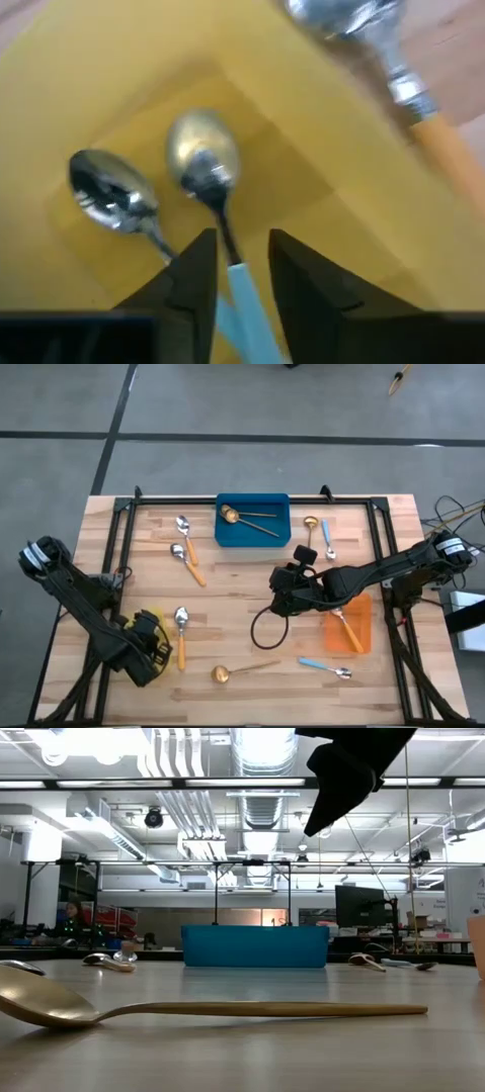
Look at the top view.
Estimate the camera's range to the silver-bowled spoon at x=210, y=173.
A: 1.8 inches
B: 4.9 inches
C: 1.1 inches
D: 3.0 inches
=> B
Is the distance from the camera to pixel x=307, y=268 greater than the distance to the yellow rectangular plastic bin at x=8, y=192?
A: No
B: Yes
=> A
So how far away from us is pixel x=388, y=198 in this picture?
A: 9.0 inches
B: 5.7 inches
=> B
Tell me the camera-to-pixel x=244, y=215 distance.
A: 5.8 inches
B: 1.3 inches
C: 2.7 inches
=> A
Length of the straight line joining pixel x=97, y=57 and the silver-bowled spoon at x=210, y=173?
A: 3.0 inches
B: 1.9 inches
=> A
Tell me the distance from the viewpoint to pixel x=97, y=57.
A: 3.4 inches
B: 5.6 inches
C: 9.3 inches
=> B
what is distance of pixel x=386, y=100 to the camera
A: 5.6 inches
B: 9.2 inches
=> A
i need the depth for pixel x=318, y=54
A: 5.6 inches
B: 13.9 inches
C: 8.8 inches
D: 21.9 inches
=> A
